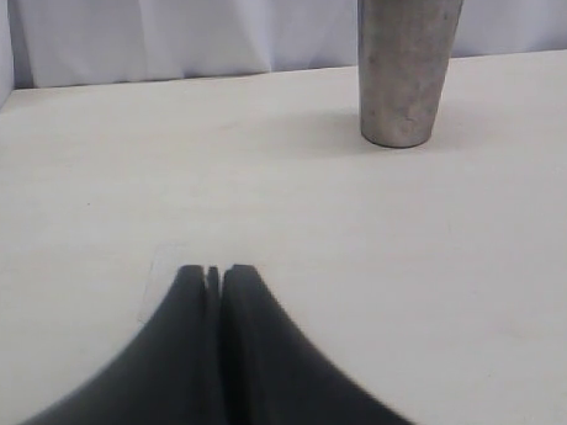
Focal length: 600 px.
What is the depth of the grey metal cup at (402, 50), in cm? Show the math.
Actual span ≈ 7.0 cm
Edges: (359, 52), (451, 49)
Span in the image = √((451 - 359)² + (52 - 49)²) = 92 px
Depth = focal length × actual span / span in the image = 600 × 7.0 / 92 = 45.7 cm
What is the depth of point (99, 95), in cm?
68.0
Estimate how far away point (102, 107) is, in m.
0.651
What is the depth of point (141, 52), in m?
0.682
